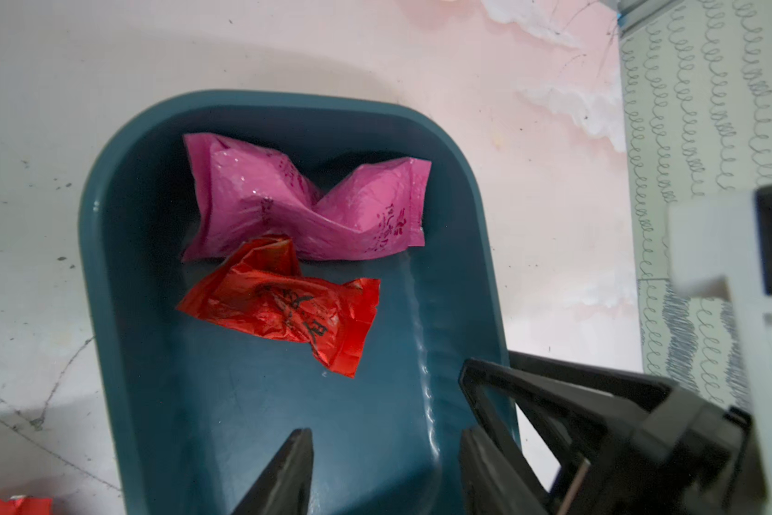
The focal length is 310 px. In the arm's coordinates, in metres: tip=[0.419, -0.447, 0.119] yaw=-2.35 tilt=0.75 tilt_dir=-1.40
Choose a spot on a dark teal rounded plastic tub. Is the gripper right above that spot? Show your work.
Dark teal rounded plastic tub: pixel (93, 269)
Where the gripper would land: (306, 381)
Offset right in the picture ≈ -0.082 m
Offset up in the picture ≈ 0.051 m
Picture right, in the arm's axes = (cos(yaw), sin(yaw)) = (cos(-2.35), sin(-2.35)) = (-0.703, -0.711)
Picture up, in the arm's axes = (-sin(yaw), cos(yaw)) = (0.711, -0.703)
Move = offset right * picture right + offset up * picture up = -0.082 * (-0.703, -0.711) + 0.051 * (0.711, -0.703) = (0.094, 0.022) m
Goal = tip + move = (0.419, -0.447) + (0.094, 0.022) = (0.513, -0.425) m
Distance to move = sqrt(0.094^2 + 0.022^2) = 0.097 m
Lined up (within 0.02 m)? 0.097 >= 0.02, so no
